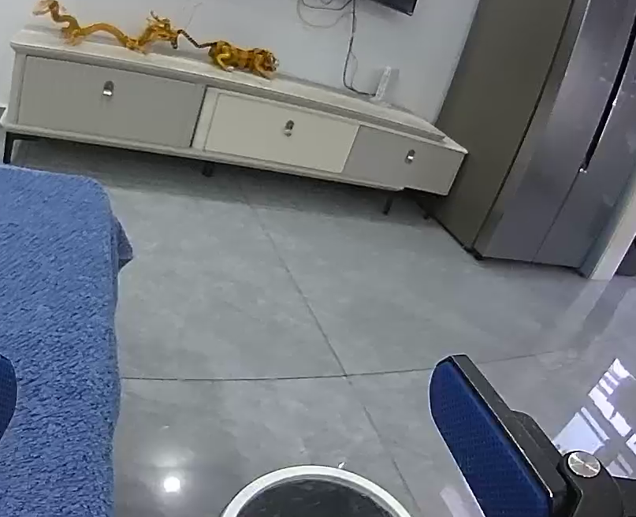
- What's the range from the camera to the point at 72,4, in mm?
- Looks like 1348 mm.
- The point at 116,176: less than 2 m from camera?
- yep
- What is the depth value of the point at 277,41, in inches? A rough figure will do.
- Approximately 68 in.
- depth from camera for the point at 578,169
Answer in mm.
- 1923 mm.
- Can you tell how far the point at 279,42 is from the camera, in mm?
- Looks like 1733 mm.
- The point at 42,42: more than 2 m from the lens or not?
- nope
